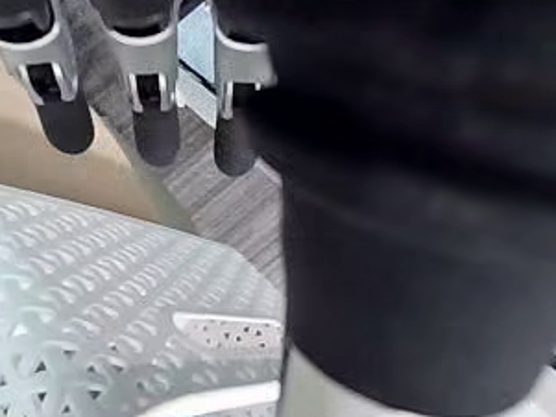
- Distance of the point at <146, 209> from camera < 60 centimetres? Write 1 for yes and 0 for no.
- 1
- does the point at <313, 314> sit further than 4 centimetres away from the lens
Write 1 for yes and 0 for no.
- 1
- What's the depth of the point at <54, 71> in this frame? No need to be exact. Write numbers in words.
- Thirteen centimetres
